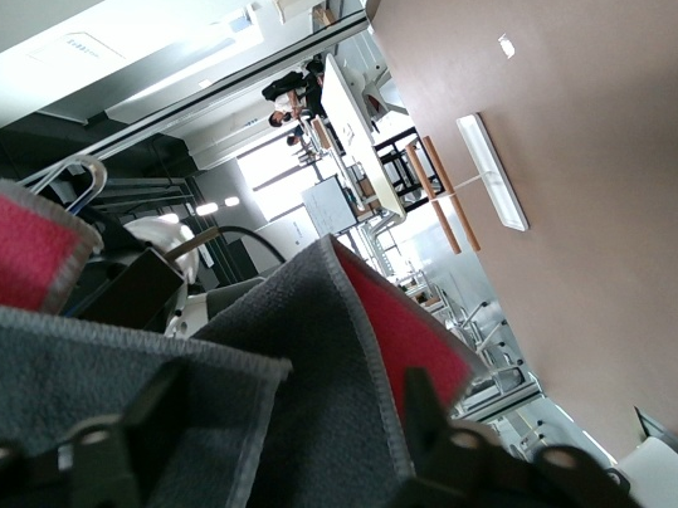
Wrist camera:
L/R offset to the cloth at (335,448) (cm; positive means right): 1.3
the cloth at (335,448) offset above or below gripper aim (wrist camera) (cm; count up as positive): -1.1
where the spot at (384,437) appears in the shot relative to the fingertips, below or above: below
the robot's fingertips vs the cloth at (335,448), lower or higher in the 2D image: higher
